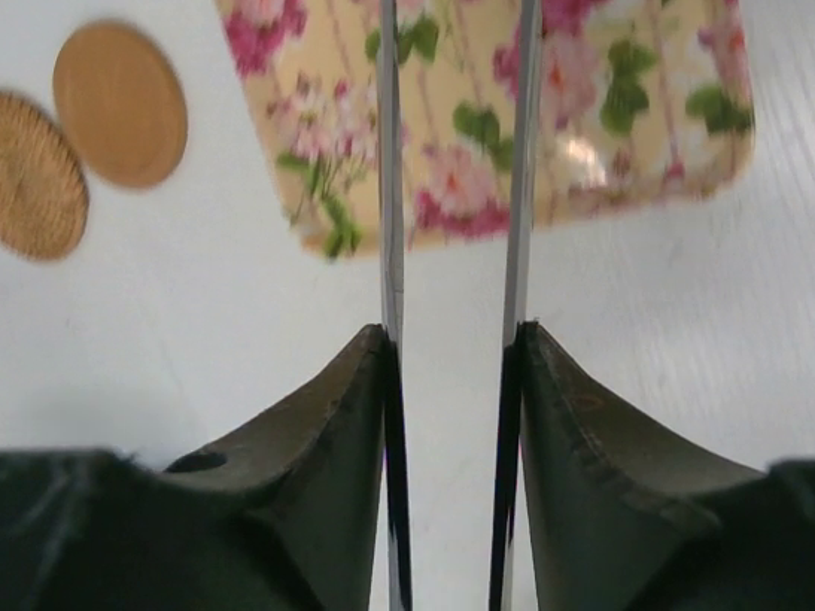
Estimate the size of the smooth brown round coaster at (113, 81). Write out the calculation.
Physical span ≈ 9.0 cm
Edge pixels: (88, 24), (153, 185)
Span in pixels = √((153 - 88)² + (185 - 24)²) = 174 px
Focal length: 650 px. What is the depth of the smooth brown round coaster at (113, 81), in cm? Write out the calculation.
Depth = focal length · physical span / span in pixels = 650 · 9.0 / 174 = 33.6 cm
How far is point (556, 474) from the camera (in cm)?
9.7
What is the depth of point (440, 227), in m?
0.302
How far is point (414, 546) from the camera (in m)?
0.381
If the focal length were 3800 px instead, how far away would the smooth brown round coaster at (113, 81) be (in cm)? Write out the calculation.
Depth = focal length · physical span / span in pixels = 3800 · 9.0 / 174 = 196.6 cm
